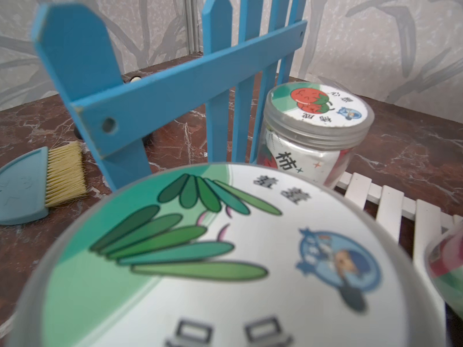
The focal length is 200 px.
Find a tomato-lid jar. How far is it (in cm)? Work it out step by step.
Pixel: (318, 121)
Opposite edges: (264, 114), (356, 145)
Span in the image = sqrt((356 - 264)^2 + (145 - 114)^2) = 97 px
Physical span ≈ 7.2 cm
Depth = focal length * physical span / span in the image = 200 * 7.2 / 97 = 14.8 cm
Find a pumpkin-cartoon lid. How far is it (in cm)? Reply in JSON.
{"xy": [316, 286], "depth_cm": 4.7}
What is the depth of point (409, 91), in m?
0.402
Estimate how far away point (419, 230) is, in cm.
18.1
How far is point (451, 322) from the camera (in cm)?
13.8
